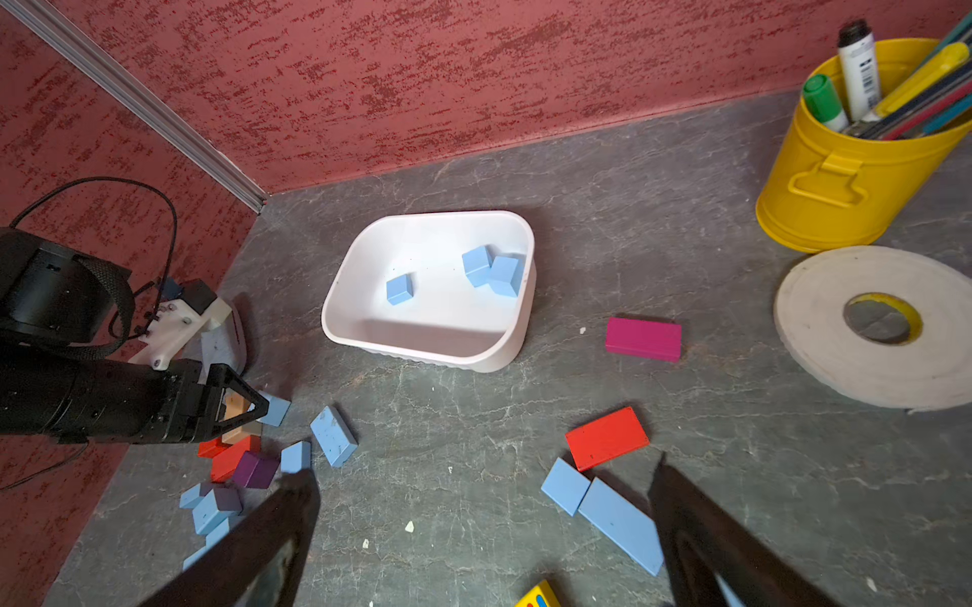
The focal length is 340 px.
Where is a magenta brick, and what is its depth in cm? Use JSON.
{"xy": [643, 338], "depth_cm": 30.6}
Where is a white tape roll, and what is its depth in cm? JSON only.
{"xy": [884, 326], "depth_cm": 26.0}
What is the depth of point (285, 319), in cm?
52.2
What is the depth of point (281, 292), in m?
0.560
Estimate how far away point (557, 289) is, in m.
0.377
